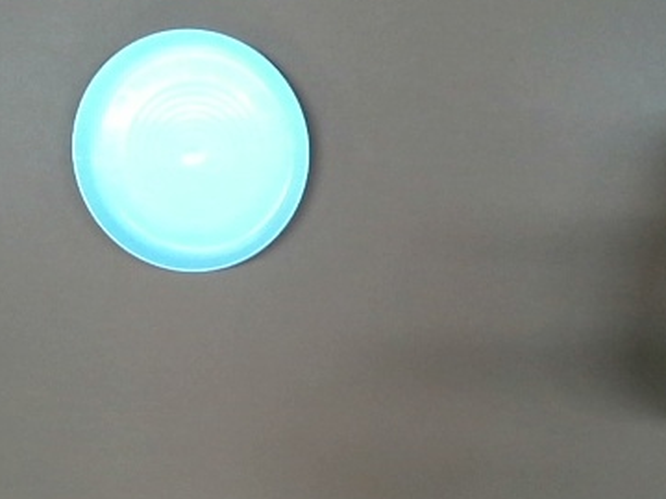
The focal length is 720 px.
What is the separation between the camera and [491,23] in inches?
22.20

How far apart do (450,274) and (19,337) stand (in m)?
0.37

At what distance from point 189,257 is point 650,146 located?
1.231ft

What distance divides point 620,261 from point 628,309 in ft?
0.13

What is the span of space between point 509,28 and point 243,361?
0.34 meters

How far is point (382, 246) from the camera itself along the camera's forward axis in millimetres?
586

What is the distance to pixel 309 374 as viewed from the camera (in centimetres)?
60.0

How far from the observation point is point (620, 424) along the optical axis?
1.985 feet

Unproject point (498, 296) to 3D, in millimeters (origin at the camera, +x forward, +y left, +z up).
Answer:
(591, -136, -40)

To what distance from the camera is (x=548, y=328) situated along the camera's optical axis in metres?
0.59

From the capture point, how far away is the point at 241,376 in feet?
1.97

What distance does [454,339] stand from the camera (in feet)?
1.96

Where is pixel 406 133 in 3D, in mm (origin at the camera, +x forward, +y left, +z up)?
(575, -57, 90)

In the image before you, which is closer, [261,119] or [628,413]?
[261,119]

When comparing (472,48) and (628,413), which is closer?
(472,48)

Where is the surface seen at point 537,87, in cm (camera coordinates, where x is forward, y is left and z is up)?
(57.0, -15.8, 12.4)

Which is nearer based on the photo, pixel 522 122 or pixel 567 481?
pixel 522 122

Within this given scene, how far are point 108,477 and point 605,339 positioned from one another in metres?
0.44

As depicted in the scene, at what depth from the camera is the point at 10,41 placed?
567 millimetres

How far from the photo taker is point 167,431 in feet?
1.99

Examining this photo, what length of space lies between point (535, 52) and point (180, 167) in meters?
0.29
